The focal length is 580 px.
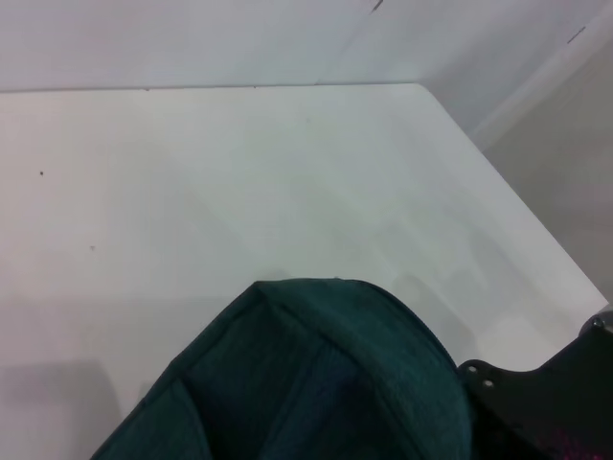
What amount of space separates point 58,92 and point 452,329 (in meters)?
0.385

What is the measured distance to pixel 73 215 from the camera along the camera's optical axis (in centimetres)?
36.9

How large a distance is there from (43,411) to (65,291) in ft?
0.233

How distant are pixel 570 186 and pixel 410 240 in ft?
3.467

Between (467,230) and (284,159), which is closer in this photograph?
(284,159)

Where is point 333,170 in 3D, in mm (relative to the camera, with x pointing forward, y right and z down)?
(582, 33, -63)

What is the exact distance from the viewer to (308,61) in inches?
23.52

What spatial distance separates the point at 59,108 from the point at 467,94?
791 mm

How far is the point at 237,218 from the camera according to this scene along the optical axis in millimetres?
457

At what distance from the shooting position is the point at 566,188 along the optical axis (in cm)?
148.2

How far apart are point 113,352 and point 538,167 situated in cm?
139.1

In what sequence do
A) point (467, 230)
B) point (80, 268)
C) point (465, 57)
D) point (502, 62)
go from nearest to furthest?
point (80, 268) < point (467, 230) < point (465, 57) < point (502, 62)

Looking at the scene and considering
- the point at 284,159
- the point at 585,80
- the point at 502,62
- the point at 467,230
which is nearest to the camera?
the point at 284,159

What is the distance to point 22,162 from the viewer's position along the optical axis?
0.370 metres

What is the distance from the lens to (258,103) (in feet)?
1.868

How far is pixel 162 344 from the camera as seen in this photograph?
1.154 feet

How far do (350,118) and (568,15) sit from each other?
55.7cm

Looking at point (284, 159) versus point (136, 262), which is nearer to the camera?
point (136, 262)

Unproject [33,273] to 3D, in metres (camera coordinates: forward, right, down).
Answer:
(0.330, -0.150, 0.023)

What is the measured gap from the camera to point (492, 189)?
0.783 metres

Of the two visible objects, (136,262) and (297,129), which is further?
(297,129)

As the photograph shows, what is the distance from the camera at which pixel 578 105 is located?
4.650 feet

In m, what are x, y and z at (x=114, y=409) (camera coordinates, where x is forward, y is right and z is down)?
(0.312, -0.098, 0.094)
